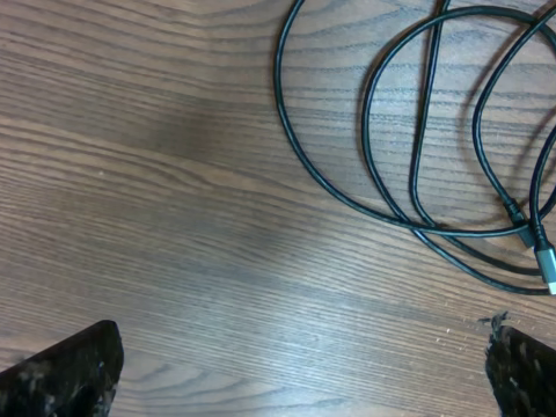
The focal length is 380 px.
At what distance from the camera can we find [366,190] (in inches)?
9.89

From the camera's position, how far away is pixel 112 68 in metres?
0.243

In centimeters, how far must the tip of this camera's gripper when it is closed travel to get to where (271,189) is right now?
16.8

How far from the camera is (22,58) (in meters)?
0.246

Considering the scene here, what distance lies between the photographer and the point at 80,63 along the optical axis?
24.4 cm

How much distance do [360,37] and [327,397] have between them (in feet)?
0.878

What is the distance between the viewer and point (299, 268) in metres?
0.270

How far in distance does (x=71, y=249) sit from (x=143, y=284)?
0.055 m

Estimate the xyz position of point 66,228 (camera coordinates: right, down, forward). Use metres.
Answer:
(-0.147, 0.014, 0.275)

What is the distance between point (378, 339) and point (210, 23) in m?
0.248

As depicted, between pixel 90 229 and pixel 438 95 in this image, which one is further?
pixel 90 229

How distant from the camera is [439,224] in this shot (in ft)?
0.832

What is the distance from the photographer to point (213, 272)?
0.276m

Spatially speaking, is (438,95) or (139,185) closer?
(438,95)

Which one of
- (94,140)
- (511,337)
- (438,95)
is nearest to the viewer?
(511,337)

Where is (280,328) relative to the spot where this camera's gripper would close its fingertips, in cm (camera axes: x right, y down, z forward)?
(-0.4, 5.7, 19.0)

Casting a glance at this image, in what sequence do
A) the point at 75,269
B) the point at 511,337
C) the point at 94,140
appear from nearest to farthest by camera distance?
the point at 511,337 → the point at 94,140 → the point at 75,269

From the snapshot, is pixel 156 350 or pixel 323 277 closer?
pixel 323 277

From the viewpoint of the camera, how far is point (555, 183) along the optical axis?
0.787 ft

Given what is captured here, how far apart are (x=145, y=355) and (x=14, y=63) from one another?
0.220 meters

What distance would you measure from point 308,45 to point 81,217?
192mm

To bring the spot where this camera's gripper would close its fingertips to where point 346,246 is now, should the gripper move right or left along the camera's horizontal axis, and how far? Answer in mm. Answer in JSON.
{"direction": "right", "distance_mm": 42}

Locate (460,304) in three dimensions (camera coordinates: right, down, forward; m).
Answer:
(0.136, 0.071, 0.269)

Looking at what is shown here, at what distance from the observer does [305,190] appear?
0.254m

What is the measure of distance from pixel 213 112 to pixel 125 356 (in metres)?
0.200

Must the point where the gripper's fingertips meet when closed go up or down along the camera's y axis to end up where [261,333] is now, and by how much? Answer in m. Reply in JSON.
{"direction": "down", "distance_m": 0.061}

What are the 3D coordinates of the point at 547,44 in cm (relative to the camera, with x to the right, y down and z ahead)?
(16.7, -10.2, 21.8)
